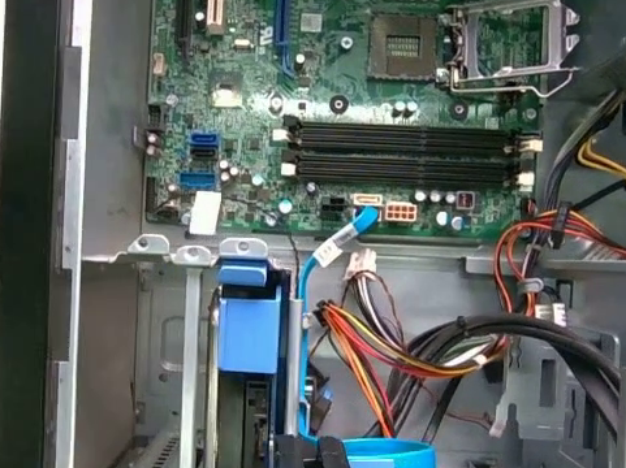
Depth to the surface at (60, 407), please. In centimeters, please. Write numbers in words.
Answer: seventeen centimetres
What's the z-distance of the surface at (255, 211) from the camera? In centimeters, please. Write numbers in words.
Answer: thirty-three centimetres
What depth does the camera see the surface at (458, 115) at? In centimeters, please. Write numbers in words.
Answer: thirty-three centimetres
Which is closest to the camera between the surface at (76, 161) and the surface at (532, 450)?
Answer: the surface at (76, 161)
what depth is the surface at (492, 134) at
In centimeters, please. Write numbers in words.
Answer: thirty-three centimetres
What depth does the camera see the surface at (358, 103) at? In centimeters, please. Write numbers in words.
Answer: thirty-three centimetres
